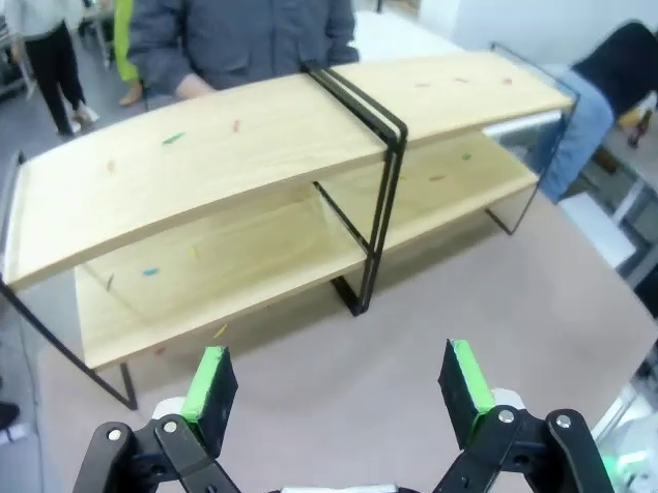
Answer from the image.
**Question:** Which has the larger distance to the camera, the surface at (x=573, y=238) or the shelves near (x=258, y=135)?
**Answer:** Comparing how far the surface at (x=573, y=238) and the shelves near (x=258, y=135) are from the camera, the farther is the surface at (x=573, y=238).

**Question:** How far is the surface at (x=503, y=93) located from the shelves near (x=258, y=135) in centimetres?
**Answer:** The real-world distance between the surface at (x=503, y=93) and the shelves near (x=258, y=135) is approximately 36.5 centimetres.

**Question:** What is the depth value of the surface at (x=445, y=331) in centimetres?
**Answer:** Relative to the camera, the surface at (x=445, y=331) sits at a depth of 61.9 centimetres.

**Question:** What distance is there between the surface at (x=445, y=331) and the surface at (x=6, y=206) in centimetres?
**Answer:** The 3D distance between the surface at (x=445, y=331) and the surface at (x=6, y=206) comes to 66.2 centimetres.

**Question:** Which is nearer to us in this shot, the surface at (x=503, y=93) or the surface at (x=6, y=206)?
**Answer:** Between the surface at (x=503, y=93) and the surface at (x=6, y=206), the lens is nearest to the surface at (x=6, y=206).

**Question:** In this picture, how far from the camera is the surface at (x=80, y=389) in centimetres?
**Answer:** From the viewpoint of this photo, the surface at (x=80, y=389) is 50.0 centimetres away.

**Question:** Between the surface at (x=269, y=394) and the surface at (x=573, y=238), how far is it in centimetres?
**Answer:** The direct distance between the surface at (x=573, y=238) and the surface at (x=269, y=394) works out to 76.4 centimetres.

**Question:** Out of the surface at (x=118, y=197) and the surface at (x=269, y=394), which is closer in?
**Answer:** Of the surface at (x=269, y=394) and the surface at (x=118, y=197), the one nearer the lens is the surface at (x=118, y=197).

